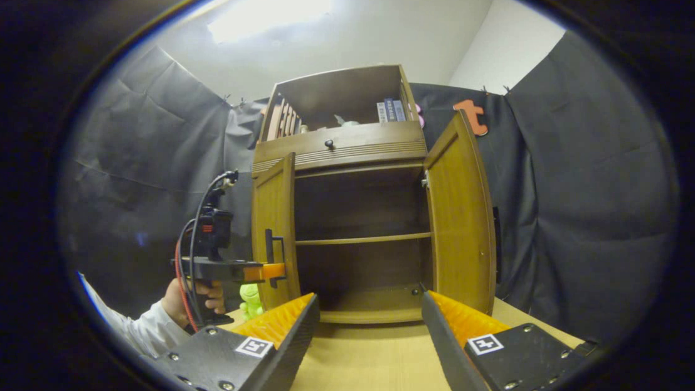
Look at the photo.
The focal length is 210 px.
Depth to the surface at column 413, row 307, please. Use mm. Approximately 546 mm.
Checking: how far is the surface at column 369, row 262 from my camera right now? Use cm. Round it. Approximately 87 cm.
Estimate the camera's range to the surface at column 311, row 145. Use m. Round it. Approximately 0.58 m.
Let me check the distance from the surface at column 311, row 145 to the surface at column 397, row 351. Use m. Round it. Approximately 0.72 m.
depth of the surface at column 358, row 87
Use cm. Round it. Approximately 81 cm.
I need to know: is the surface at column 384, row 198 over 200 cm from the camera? No.
